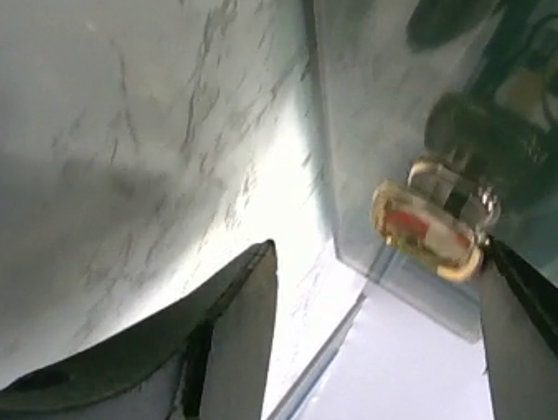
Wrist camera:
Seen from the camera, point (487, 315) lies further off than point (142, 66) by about 3.3 cm.
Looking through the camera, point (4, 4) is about 6.8 cm away.
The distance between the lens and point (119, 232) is 11.8 cm.
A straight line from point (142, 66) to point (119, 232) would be 3.4 cm long.
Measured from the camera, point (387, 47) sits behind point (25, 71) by 4.8 cm.
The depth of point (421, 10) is 10.8 cm.
